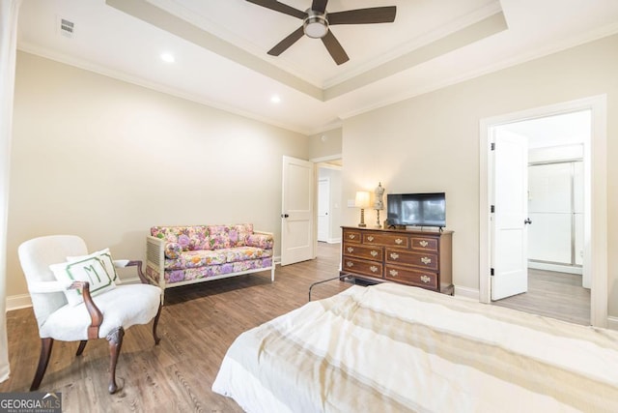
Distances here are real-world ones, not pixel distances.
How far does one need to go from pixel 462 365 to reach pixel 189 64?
370 centimetres

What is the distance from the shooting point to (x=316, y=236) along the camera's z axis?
5.52m

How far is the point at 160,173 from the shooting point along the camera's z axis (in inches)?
141

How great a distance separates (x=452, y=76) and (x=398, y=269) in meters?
2.54

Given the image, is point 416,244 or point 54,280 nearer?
point 54,280

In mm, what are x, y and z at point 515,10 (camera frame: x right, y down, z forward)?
(1764, -1677, 2131)

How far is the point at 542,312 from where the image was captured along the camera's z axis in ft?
8.83

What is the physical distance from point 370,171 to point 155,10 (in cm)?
327

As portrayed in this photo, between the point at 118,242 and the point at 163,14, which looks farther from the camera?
the point at 118,242

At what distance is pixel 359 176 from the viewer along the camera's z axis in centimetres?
423

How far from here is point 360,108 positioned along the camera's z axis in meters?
4.19

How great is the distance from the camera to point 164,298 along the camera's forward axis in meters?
3.12

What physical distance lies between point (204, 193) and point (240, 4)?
2591 mm

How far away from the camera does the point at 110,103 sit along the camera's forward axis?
10.4 feet

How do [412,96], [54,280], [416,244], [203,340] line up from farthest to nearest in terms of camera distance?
[412,96] → [416,244] → [203,340] → [54,280]

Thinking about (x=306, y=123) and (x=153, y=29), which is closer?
(x=153, y=29)

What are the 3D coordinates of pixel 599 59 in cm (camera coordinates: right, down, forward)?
(274, -139, 236)

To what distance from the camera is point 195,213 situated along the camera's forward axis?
392cm

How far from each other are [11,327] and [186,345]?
1724mm

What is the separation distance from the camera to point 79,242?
205cm

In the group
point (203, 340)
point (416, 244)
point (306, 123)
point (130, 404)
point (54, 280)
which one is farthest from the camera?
point (306, 123)

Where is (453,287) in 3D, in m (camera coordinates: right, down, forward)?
(1.83, 1.03, 3.15)

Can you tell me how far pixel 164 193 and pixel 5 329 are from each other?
7.42 ft
